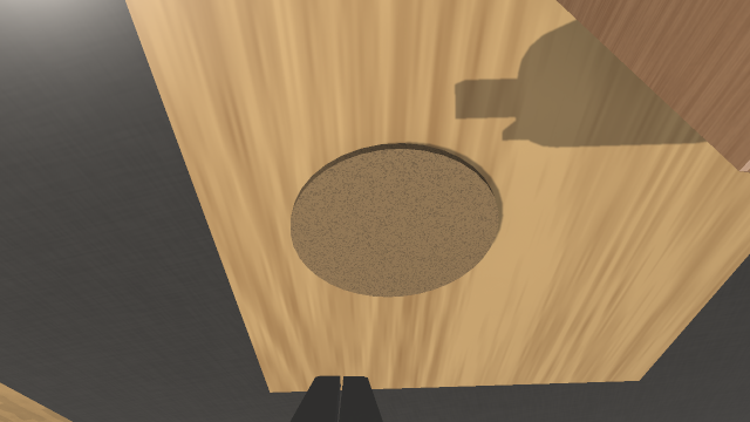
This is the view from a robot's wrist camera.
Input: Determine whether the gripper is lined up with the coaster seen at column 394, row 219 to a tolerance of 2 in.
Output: Yep.
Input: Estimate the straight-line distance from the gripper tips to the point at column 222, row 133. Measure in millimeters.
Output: 107 mm.
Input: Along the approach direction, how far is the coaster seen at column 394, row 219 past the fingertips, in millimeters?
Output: 96 mm.
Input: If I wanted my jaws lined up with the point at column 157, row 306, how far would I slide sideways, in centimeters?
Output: Left by 11.6 cm.
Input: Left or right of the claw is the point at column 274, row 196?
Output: Left.
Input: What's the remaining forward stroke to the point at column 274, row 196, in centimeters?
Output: 9.5 cm.
